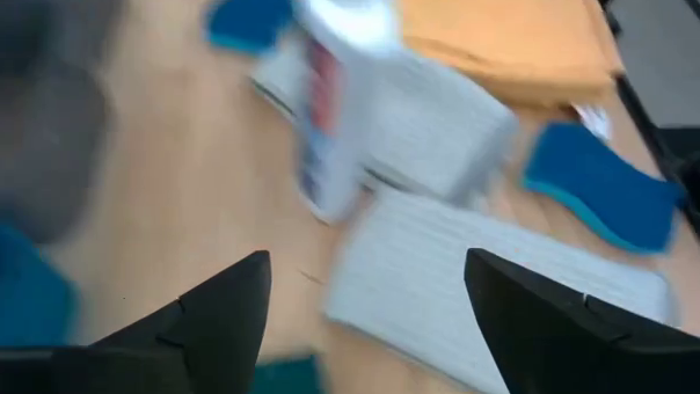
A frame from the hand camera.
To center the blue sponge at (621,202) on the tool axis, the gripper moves 20.2 centimeters to the right and 4.2 centimeters down.
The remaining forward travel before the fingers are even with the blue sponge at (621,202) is 16.0 centimeters.
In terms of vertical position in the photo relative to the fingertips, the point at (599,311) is further down.
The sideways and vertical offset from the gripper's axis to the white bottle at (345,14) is 0.6 centimeters to the left and 7.0 centimeters up.
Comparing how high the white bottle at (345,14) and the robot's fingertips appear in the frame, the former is higher.
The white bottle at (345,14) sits 8.3 centimeters from the gripper's fingertips.
